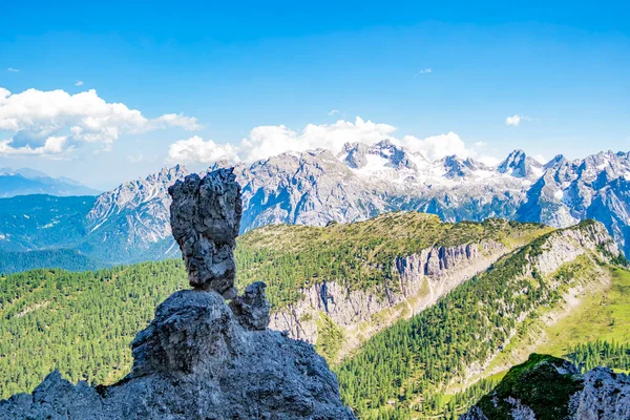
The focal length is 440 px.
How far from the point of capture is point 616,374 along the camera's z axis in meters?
34.7

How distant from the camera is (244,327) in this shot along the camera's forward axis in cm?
4594

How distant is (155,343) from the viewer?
3625cm

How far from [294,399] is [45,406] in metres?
18.3

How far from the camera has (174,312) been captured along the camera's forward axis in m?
38.1

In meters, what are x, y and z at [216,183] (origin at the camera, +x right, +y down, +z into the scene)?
(-9.78, -2.67, 43.94)

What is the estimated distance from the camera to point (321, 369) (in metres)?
43.9

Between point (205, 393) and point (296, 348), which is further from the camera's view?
point (296, 348)

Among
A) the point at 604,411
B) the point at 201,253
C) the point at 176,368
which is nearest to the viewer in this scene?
the point at 604,411

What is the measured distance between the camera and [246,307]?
46938mm

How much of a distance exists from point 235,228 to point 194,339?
43.9ft

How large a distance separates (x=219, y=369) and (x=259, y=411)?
16.1 feet

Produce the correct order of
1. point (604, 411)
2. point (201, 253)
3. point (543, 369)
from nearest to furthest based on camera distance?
1. point (604, 411)
2. point (201, 253)
3. point (543, 369)

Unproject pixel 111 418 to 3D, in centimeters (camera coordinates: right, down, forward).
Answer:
(-1448, 1486, 3144)

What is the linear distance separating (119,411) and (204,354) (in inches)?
290

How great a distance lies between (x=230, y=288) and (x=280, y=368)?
35.5 ft

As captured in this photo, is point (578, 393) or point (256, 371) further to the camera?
point (578, 393)

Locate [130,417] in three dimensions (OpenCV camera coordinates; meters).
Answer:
(-13.47, 15.16, 32.25)

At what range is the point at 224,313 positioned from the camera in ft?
133

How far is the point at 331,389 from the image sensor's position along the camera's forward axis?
41969 mm

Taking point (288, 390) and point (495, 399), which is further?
point (495, 399)

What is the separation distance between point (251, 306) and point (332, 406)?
48.1ft

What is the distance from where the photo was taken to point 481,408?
54250 mm
